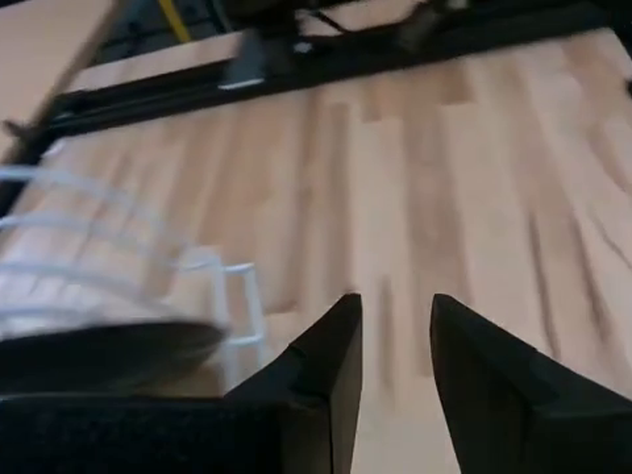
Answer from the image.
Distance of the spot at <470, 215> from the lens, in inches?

14.0in

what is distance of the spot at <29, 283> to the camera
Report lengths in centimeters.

47.2cm

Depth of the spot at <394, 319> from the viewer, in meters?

0.322m

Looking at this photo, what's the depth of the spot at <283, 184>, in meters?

0.444m

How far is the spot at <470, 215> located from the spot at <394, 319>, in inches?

4.5in

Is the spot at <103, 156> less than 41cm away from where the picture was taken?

no

